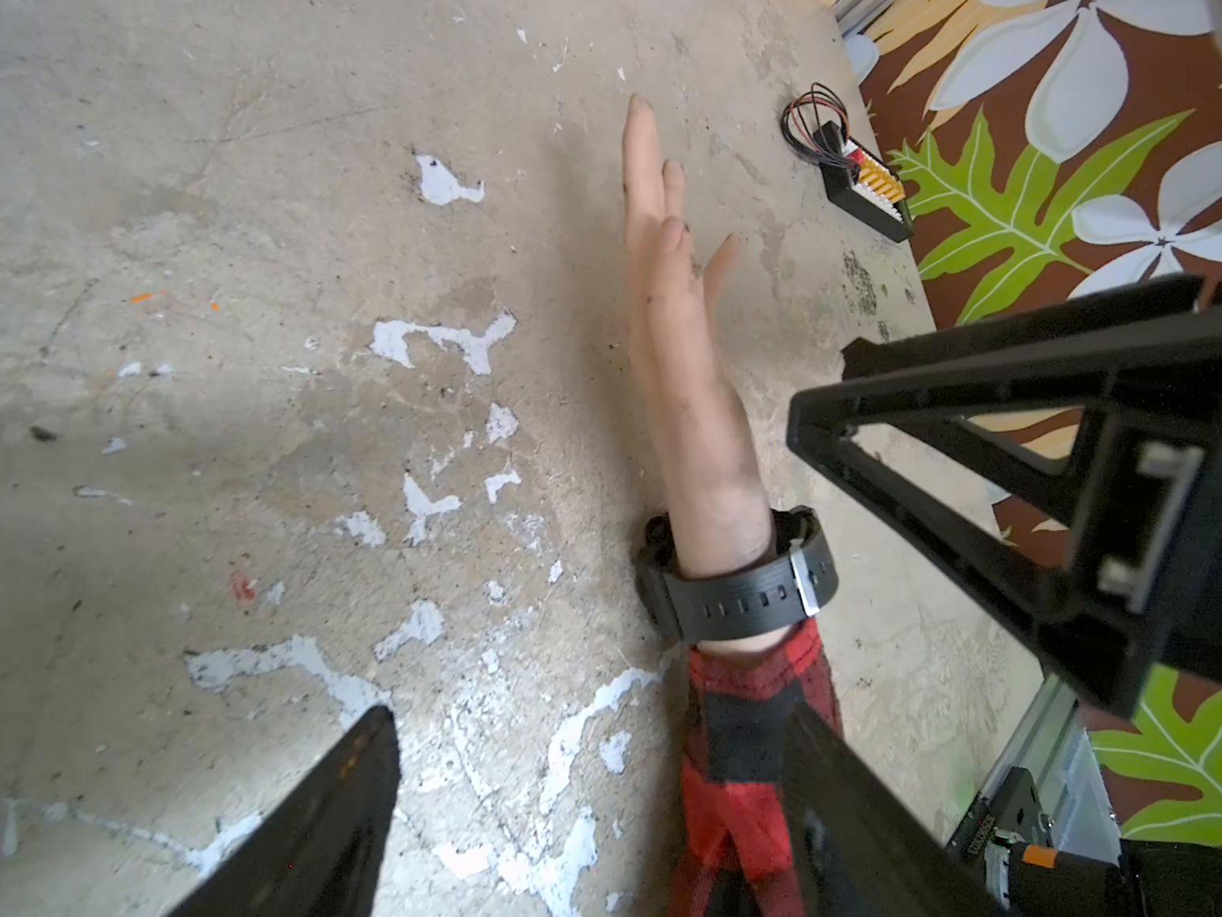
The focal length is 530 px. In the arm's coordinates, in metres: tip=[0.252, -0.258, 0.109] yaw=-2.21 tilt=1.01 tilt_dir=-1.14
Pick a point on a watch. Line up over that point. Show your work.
Watch: at (741, 604)
Where the gripper would land: (405, 700)
Gap right in the picture: about 0.101 m
Gap up in the picture: about 0.028 m
Picture right, in the arm's axes = (cos(yaw), sin(yaw)) = (cos(-2.21), sin(-2.21)) = (-0.597, -0.803)
Picture up, in the arm's axes = (-sin(yaw), cos(yaw)) = (0.803, -0.597)
Move = gap right * picture right + gap up * picture up = 0.101 * (-0.597, -0.803) + 0.028 * (0.803, -0.597) = (-0.038, -0.098) m
Goal = tip + move = (0.252, -0.258) + (-0.038, -0.098) = (0.214, -0.356) m
Distance to move = sqrt((-0.038)^2 + (-0.098)^2) = 0.105 m
Lined up already (within 0.02 m)? 0.105 >= 0.02, so no
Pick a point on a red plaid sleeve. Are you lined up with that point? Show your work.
Red plaid sleeve: at (737, 875)
Where the gripper would land: (405, 700)
Gap right in the picture: about 0.123 m
Gap up in the picture: about -0.060 m
Picture right, in the arm's axes = (cos(yaw), sin(yaw)) = (cos(-2.21), sin(-2.21)) = (-0.597, -0.803)
Picture up, in the arm's axes = (-sin(yaw), cos(yaw)) = (0.803, -0.597)
Move = gap right * picture right + gap up * picture up = 0.123 * (-0.597, -0.803) + (-0.060) * (0.803, -0.597) = (-0.122, -0.063) m
Goal = tip + move = (0.252, -0.258) + (-0.122, -0.063) = (0.130, -0.321) m
Distance to move = sqrt((-0.122)^2 + (-0.063)^2) = 0.137 m
Lined up (within 0.02 m)? 0.137 >= 0.02, so no
